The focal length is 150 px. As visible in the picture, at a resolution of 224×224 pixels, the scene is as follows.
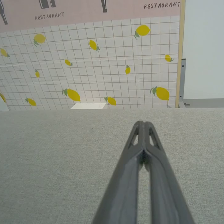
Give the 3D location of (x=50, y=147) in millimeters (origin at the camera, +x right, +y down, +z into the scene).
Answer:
(-129, 77, 353)

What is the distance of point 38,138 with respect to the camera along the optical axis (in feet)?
1.29

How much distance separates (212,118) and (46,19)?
966 mm

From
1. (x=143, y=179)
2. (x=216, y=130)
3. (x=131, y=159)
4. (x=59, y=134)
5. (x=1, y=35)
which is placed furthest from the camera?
(x=1, y=35)

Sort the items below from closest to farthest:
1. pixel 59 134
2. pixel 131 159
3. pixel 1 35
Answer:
pixel 131 159 < pixel 59 134 < pixel 1 35

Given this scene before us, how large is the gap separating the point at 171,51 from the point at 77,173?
77.9 centimetres

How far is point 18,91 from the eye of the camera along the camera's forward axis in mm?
1215

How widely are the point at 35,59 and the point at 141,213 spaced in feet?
3.58

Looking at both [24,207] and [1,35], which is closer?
[24,207]

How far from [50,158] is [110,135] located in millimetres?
127

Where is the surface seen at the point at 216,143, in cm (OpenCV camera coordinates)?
(20.5, 6.3, 27.2)

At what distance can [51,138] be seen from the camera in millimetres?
381

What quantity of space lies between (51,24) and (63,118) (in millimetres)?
688

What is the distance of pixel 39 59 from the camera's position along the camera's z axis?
1.03 m

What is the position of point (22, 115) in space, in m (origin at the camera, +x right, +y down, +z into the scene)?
(-0.291, 0.010, 0.554)

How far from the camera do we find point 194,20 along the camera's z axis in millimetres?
833

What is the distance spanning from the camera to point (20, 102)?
4.157ft

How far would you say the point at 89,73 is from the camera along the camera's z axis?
99.1 cm

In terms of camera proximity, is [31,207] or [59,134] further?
[59,134]

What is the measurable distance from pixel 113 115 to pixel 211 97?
92.6 centimetres

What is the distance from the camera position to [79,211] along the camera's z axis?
220 mm

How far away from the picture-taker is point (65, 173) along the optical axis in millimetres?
280

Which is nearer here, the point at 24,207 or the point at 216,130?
the point at 24,207
